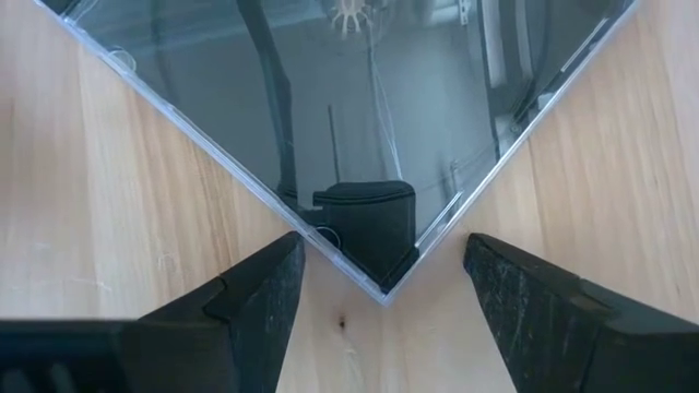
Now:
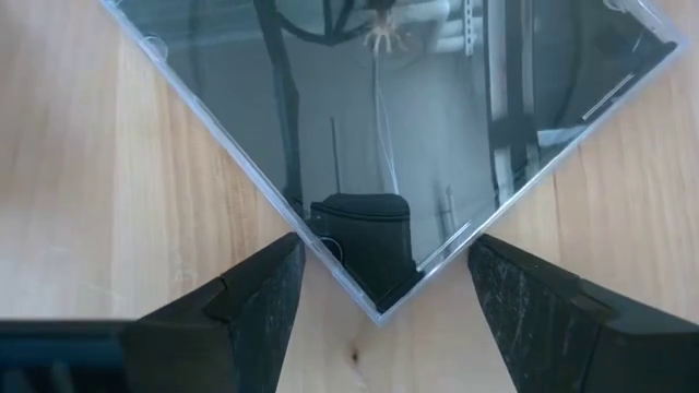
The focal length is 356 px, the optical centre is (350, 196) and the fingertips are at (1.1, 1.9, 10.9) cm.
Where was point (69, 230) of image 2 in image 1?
[49, 225]
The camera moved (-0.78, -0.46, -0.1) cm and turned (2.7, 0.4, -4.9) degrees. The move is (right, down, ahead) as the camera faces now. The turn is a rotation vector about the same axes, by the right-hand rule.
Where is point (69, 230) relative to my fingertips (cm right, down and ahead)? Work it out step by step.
Same point in image 1: (49, 225)
Lens distortion: small
Corrected for the turn = (49, 225) rotated by (-2.7, -0.4, 4.9) degrees = (42, 216)
Disparity in x = 42 − 69 = -27 px
Pixels from centre = 42 − 350 = -308 px
Depth = (focal length × move right − pixels from centre × move ahead) / disparity = (356 × (-0.78) − (-308) × (-0.1)) / (-27) = (-277.68 − 30.8) / (-27) = -308.48 / (-27) = 11.4 cm
Right of the camera = (x − centre x) × depth / focal length = (69 − 350) × 11.4 / 356 = -9.0 cm
Down from the camera = (y − centre y) × depth / focal length = (230 − 196) × 11.4 / 356 = 1.1 cm
Offset = (right, down, depth) − fingertips = (-9.0, 1.1, 11.4) − (1.1, 1.9, 10.9) = (-10.1, -0.8, 0.5) cm
Between the fingers? no
